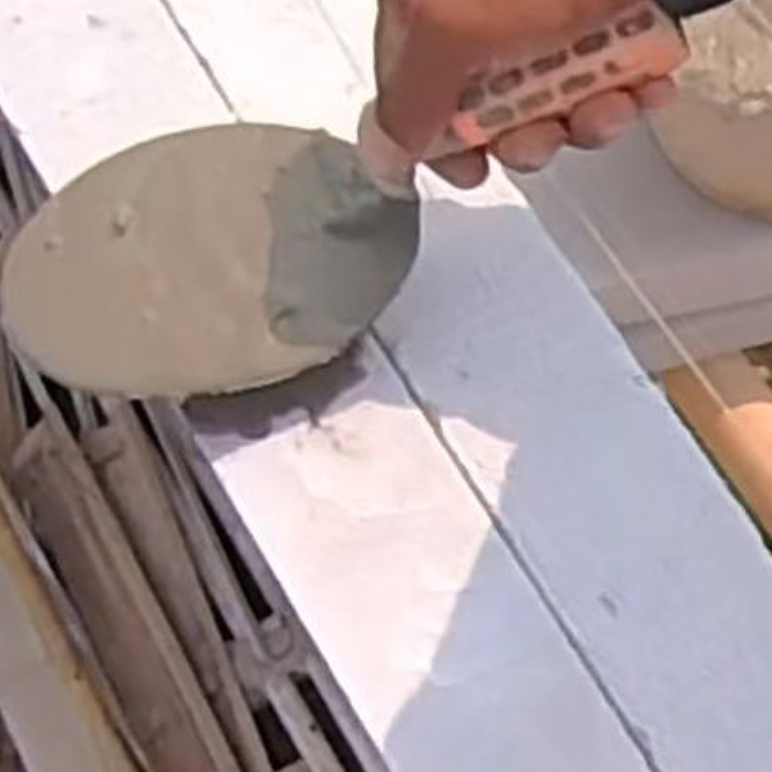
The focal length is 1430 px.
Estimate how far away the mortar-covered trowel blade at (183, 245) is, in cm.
49.1
